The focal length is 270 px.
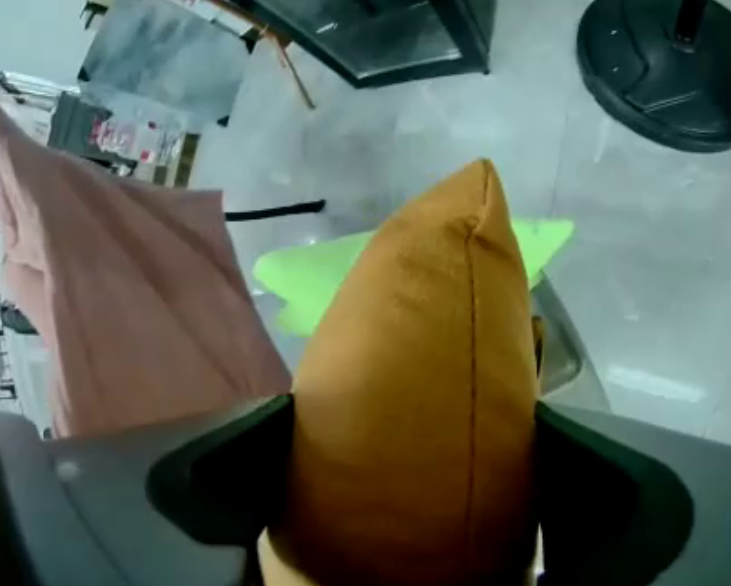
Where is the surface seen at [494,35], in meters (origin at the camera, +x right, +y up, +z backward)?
(0.275, 0.586, -0.423)

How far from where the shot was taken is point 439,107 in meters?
0.53

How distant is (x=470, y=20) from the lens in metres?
0.33

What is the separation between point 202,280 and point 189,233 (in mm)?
104

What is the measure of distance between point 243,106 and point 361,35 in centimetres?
102.3

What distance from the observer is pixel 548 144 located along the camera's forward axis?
1.298ft

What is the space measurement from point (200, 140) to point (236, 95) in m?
0.54

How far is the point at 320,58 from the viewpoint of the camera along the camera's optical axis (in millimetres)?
541

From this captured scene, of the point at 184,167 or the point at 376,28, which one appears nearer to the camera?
the point at 376,28

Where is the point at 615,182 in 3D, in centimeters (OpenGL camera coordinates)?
(42.3, 18.4, -32.8)

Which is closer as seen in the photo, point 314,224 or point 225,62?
point 314,224

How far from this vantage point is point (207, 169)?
144.2cm

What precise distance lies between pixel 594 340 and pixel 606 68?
494 millimetres

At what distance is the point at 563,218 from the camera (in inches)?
15.57

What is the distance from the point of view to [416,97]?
22.29 inches

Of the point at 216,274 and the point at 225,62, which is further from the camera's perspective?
the point at 225,62

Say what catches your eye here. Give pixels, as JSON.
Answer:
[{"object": "green pillow", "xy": [336, 271]}, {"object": "orange pillow", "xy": [416, 416]}]

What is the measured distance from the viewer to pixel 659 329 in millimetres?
301
